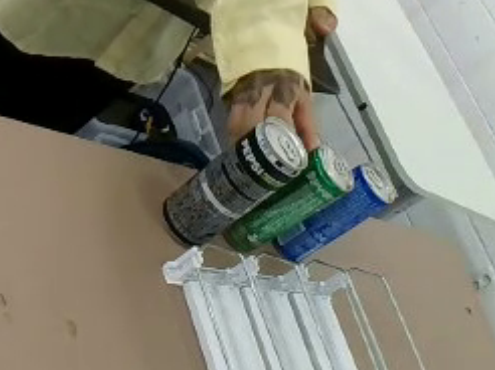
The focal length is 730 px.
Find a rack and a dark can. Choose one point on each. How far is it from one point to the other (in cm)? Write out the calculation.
Rack: at (284, 330), depth ≈ 70.8 cm
Dark can: at (266, 159), depth ≈ 60.0 cm
Gap in the image plane ≈ 15.3 cm
Depth gap = 70.8 − 60.0 = 10.8 cm
Total distance = √(gap in the image plane² + depth gap²) = √(15.3² + 10.8²) = 18.7 cm
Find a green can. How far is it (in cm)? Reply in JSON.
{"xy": [324, 179], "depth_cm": 67.2}
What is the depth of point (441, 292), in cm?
108.3
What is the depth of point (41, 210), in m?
0.54
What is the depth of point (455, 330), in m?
1.04
